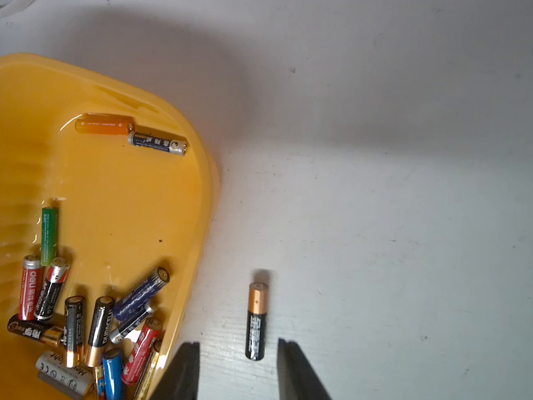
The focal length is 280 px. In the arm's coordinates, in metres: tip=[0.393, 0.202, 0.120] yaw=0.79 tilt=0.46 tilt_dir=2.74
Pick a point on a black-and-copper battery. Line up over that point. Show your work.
Black-and-copper battery: pixel (258, 288)
Going straight down, the gripper lands at: (262, 268)
Error right in the image ≈ -0.001 m
Error up in the image ≈ -0.010 m
Image right, in the arm's axes = (cos(yaw), sin(yaw)) = (cos(0.79), sin(0.79)) = (0.704, 0.710)
Image up, in the arm's axes = (-sin(yaw), cos(yaw)) = (-0.710, 0.704)
Move = error right * image right + error up * image up = -0.001 * (0.704, 0.710) + (-0.010) * (-0.710, 0.704) = (0.006, -0.008) m
Target = tip + move = (0.393, 0.202) + (0.006, -0.008) = (0.399, 0.194) m
Distance to move = sqrt(0.006^2 + (-0.008)^2) = 0.010 m
Lined up already (within 0.02 m)? 0.010 < 0.02, so yes
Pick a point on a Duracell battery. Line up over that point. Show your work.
Duracell battery: pixel (75, 302)
Going straight down, the gripper lands at: (262, 268)
Error right in the image ≈ -0.143 m
Error up in the image ≈ -0.030 m
Image right, in the arm's axes = (cos(yaw), sin(yaw)) = (cos(0.79), sin(0.79)) = (0.704, 0.710)
Image up, in the arm's axes = (-sin(yaw), cos(yaw)) = (-0.710, 0.704)
Move = error right * image right + error up * image up = -0.143 * (0.704, 0.710) + (-0.030) * (-0.710, 0.704) = (-0.079, -0.123) m
Target = tip + move = (0.393, 0.202) + (-0.079, -0.123) = (0.314, 0.079) m
Distance to move = sqrt((-0.079)^2 + (-0.123)^2) = 0.146 m
Lined up already (within 0.02 m)? 0.146 >= 0.02, so no
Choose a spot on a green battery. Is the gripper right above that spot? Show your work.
Green battery: pixel (50, 212)
Going straight down, the gripper lands at: (262, 268)
Error right in the image ≈ -0.165 m
Error up in the image ≈ 0.033 m
Image right, in the arm's axes = (cos(yaw), sin(yaw)) = (cos(0.79), sin(0.79)) = (0.704, 0.710)
Image up, in the arm's axes = (-sin(yaw), cos(yaw)) = (-0.710, 0.704)
Move = error right * image right + error up * image up = -0.165 * (0.704, 0.710) + 0.033 * (-0.710, 0.704) = (-0.140, -0.094) m
Target = tip + move = (0.393, 0.202) + (-0.140, -0.094) = (0.253, 0.108) m
Distance to move = sqrt((-0.140)^2 + (-0.094)^2) = 0.169 m
Lined up (within 0.02 m)? 0.169 >= 0.02, so no
